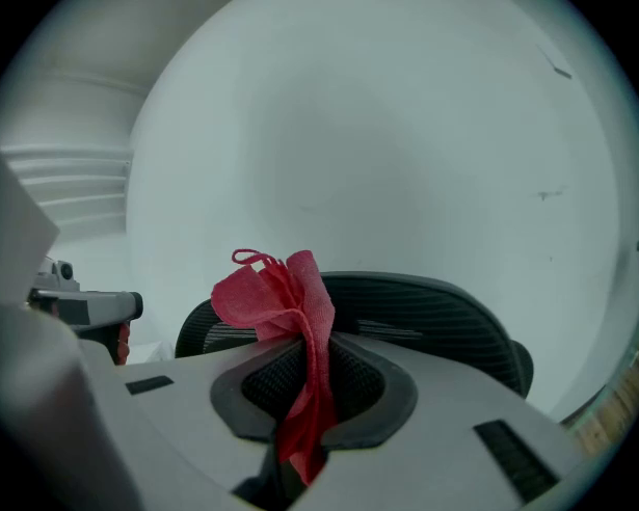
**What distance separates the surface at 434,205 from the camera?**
6.6 in

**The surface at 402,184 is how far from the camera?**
7.0 in

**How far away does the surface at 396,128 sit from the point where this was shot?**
6.4 in

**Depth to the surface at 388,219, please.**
7.6 in

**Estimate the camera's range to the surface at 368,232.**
8.0 in

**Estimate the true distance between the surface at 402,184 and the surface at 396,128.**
3.2 in

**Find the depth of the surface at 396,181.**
7.0 in

